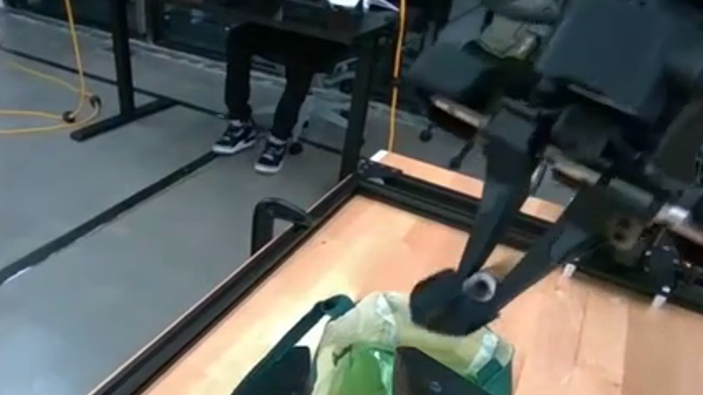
Input: Can you confirm the bag at [385, 322] lies to the right of the end effector?
Output: yes
